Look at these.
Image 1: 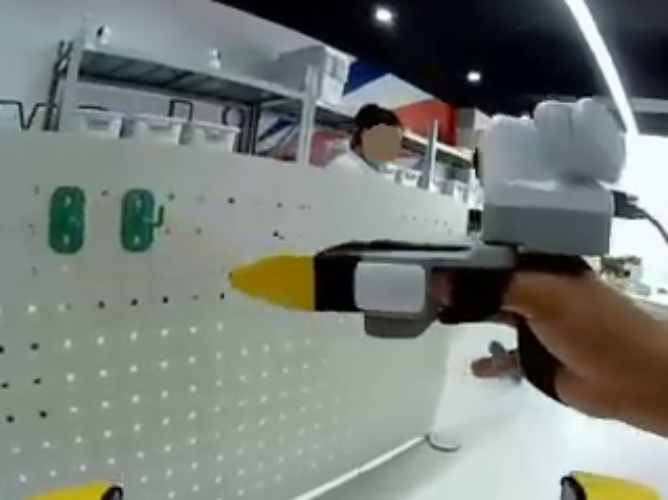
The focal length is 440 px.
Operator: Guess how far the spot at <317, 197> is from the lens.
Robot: 414 mm
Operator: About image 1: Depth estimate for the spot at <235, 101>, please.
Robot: 2968 mm
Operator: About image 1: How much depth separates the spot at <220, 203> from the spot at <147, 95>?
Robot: 2217 mm
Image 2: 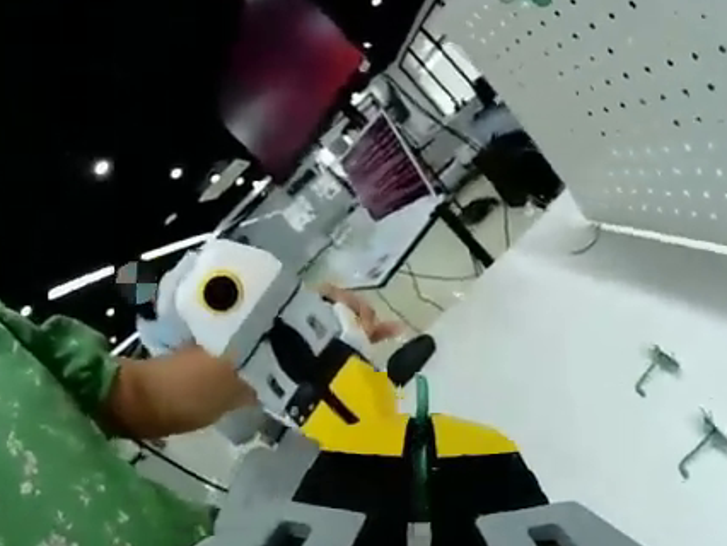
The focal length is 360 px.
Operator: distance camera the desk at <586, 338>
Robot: 329 mm
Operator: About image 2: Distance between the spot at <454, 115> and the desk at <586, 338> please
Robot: 5164 mm
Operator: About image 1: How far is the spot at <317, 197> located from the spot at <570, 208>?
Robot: 268 mm
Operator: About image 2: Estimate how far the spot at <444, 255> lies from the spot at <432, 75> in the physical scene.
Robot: 3578 mm
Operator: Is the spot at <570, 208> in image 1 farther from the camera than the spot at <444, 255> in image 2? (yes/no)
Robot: no
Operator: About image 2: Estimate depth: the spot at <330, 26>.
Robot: 539 mm
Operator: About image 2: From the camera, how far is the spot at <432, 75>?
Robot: 5110 mm
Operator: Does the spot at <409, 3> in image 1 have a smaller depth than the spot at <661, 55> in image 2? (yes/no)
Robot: no
